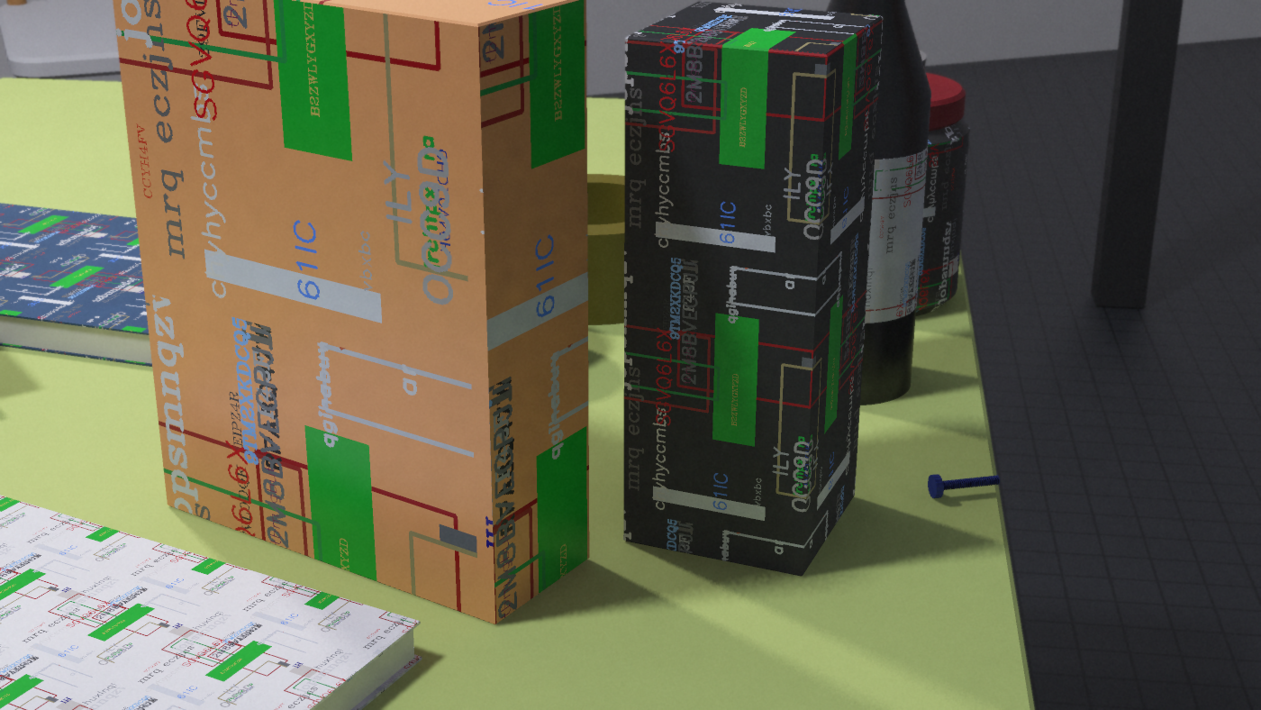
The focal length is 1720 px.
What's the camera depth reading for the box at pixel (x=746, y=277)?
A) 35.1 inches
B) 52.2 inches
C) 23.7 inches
C) 23.7 inches
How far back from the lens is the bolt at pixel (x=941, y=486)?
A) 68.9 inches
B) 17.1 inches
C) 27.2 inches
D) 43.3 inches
C) 27.2 inches
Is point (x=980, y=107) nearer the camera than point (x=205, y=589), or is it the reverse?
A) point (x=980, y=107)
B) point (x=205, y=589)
B) point (x=205, y=589)
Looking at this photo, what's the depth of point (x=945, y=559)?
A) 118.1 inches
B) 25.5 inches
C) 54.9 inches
B) 25.5 inches
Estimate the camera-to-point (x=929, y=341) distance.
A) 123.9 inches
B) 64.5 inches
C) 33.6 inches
C) 33.6 inches
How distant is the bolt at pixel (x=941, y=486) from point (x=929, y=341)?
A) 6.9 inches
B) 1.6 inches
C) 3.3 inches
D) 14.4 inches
A) 6.9 inches
